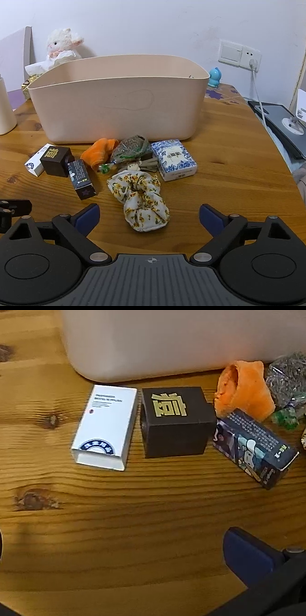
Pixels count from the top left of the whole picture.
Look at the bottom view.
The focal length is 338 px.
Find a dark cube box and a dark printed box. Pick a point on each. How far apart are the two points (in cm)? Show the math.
Dark cube box: at (176, 422), depth ≈ 19.4 cm
Dark printed box: at (256, 446), depth ≈ 19.2 cm
Gap across the image ≈ 5.1 cm
Depth gap = 19.4 - 19.2 = 0.2 cm
Straight-line distance = √(gap across the image² + depth gap²) = √(5.1² + 0.2²) = 5.1 cm
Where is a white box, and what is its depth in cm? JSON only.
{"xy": [104, 433], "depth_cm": 21.0}
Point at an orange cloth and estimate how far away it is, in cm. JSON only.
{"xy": [244, 387], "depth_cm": 21.5}
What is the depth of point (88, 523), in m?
0.19
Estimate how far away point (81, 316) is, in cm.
20.2
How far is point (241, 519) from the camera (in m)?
0.19
